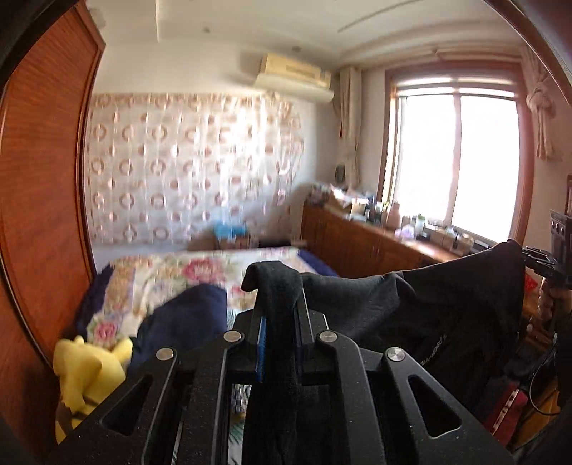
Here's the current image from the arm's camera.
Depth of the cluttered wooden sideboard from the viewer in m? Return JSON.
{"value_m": 1.73}

